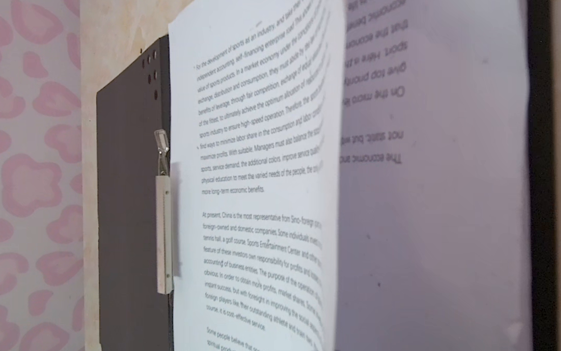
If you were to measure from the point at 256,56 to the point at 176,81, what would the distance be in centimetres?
9.9

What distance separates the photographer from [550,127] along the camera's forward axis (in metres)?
0.081

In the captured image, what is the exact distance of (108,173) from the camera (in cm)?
42.3

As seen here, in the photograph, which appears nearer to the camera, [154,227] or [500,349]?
[500,349]

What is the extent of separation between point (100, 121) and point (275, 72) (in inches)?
13.96

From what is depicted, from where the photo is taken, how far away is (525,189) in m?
0.084

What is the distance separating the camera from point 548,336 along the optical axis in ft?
0.267

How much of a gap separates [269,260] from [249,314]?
3.4cm

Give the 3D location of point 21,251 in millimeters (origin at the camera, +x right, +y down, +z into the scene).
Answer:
(-394, 109, 591)

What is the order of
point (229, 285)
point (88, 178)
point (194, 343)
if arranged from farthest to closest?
point (88, 178) > point (194, 343) > point (229, 285)

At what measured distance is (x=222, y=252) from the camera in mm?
212

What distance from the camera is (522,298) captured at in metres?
0.084

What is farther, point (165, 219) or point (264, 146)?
point (165, 219)

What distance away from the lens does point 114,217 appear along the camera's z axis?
404mm

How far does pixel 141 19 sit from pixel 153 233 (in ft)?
0.598

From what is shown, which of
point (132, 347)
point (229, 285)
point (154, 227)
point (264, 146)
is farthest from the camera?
point (132, 347)

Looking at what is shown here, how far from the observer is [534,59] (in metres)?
0.083

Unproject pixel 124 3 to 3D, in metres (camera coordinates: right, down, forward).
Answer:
(-0.157, -0.166, 0.378)

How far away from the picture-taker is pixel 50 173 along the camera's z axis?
0.609 meters

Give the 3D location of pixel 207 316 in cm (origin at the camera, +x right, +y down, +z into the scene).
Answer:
(-4.4, 8.3, 22.7)

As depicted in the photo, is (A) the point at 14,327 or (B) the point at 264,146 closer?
(B) the point at 264,146

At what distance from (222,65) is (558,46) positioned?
0.562 feet

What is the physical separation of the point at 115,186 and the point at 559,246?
401 millimetres
